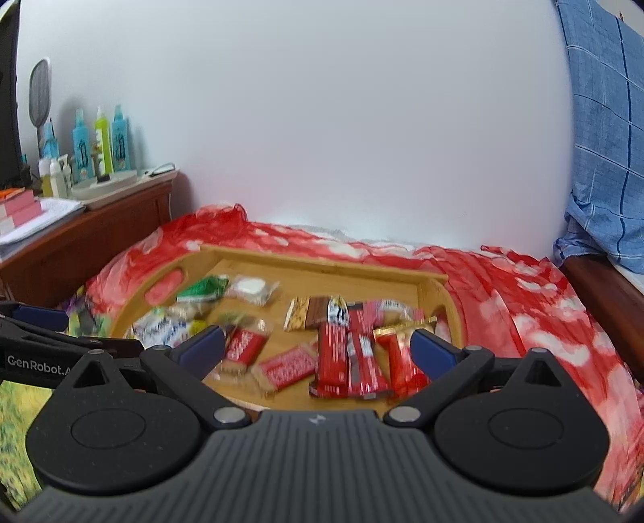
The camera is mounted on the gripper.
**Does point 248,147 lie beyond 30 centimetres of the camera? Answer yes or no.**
Yes.

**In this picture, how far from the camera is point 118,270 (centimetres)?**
44.9

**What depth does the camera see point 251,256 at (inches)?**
17.4

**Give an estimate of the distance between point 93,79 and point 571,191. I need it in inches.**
54.6

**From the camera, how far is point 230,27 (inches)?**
20.9

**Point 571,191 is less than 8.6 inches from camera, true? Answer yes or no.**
No.

